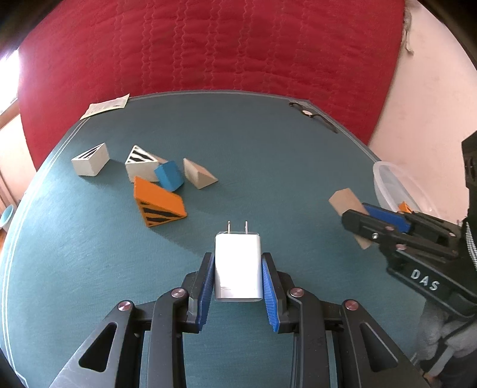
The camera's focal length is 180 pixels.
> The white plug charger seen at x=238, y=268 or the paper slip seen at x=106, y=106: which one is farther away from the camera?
the paper slip
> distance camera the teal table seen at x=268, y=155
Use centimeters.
27 centimeters
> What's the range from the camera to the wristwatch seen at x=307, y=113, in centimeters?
44 centimeters
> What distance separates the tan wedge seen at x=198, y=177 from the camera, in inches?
8 inches
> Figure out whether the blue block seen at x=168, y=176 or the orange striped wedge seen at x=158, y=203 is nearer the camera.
the orange striped wedge
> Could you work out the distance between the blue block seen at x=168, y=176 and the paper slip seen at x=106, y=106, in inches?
17 inches
